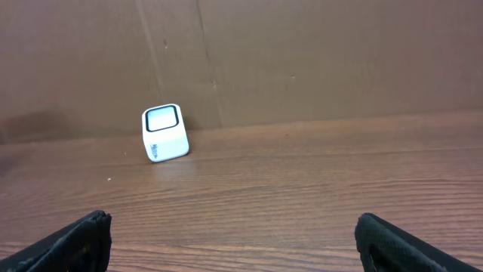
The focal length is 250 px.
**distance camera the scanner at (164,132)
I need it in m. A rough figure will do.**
Close to 0.52 m.

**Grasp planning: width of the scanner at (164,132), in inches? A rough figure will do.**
That'd be about 4 in.

